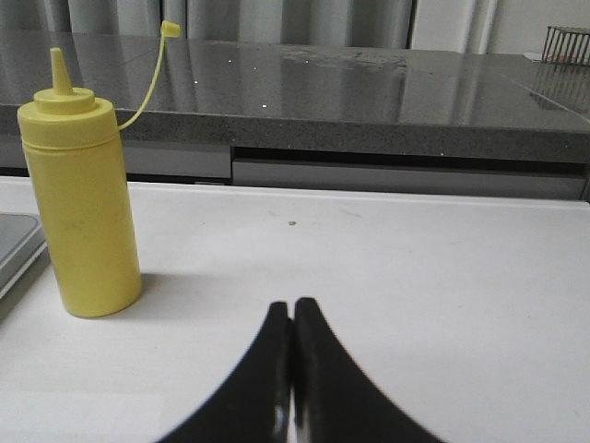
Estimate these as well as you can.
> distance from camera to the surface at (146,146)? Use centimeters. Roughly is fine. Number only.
58
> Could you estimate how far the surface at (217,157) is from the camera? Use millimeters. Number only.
587
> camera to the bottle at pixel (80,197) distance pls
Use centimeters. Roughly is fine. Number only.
31
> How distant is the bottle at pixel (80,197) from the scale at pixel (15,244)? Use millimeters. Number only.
124
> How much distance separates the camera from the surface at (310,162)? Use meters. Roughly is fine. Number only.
0.60
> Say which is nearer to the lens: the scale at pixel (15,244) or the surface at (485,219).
scale at pixel (15,244)
